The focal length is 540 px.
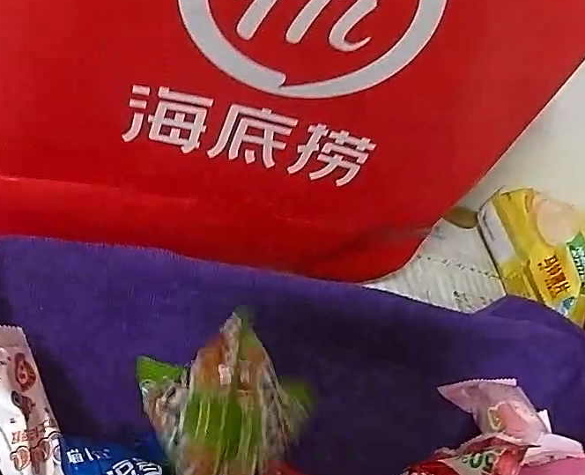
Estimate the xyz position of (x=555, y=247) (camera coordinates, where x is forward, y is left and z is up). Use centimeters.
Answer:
(33.7, -17.6, 0.1)

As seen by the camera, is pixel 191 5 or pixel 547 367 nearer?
pixel 191 5

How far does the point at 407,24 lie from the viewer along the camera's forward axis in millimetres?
170

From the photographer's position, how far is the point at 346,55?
17.9 centimetres

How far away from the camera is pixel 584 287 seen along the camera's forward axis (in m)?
0.32

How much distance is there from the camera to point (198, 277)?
220 mm

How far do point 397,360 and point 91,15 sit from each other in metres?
0.20

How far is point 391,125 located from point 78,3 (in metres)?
0.12

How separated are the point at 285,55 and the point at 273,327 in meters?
0.12

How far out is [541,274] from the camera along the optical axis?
1.105 ft

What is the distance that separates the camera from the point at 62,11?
151 millimetres

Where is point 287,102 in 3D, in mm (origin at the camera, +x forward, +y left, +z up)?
(193, 2, 49)

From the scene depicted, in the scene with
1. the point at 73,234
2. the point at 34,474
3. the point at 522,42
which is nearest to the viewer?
the point at 34,474

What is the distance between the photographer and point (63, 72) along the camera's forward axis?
169 mm

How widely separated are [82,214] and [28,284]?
4.0cm

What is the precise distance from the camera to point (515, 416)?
23.5 centimetres

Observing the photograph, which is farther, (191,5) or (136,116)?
(136,116)

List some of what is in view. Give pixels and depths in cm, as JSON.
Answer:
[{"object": "purple cloth", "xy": [378, 337], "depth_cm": 25.2}, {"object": "blurred green packet", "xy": [224, 426], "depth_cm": 16.2}]
